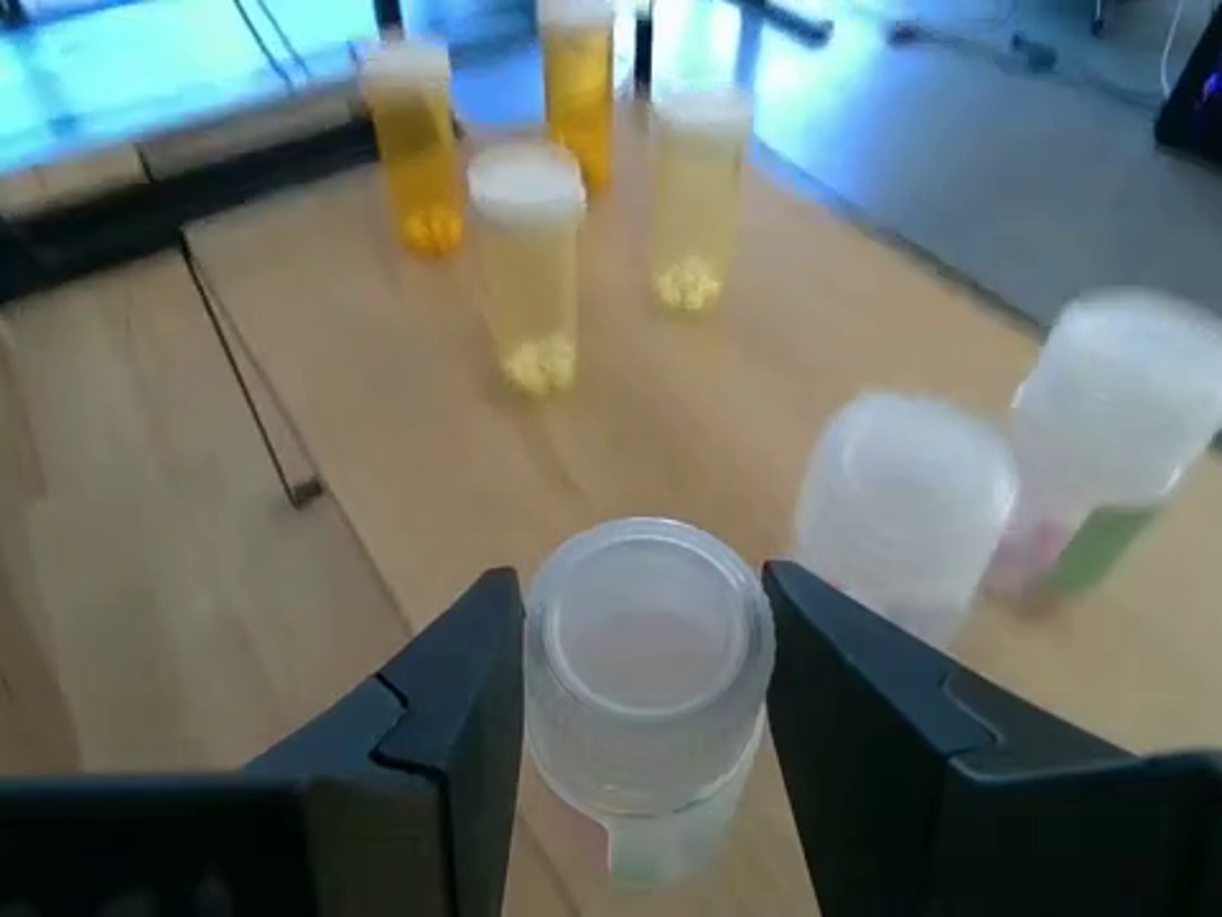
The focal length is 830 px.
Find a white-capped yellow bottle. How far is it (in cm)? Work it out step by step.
Position in the image: (406, 67)
Edge pixels: (380, 152), (454, 145)
Span in pixels = √((454 - 380)² + (152 - 145)²) = 74 px
Physical span ≈ 2.2 cm
Depth = focal length × physical span / span in pixels = 830 × 2.2 / 74 = 24.7 cm
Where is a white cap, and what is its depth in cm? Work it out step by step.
Position in the image: (525, 179)
Edge pixels: (470, 184), (579, 179)
Span in pixels = √((579 - 470)² + (184 - 179)²) = 109 px
Physical span ≈ 2.5 cm
Depth = focal length × physical span / span in pixels = 830 × 2.5 / 109 = 19.0 cm
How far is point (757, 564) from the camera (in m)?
0.188
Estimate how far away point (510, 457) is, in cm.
21.4
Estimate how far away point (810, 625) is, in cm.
8.5
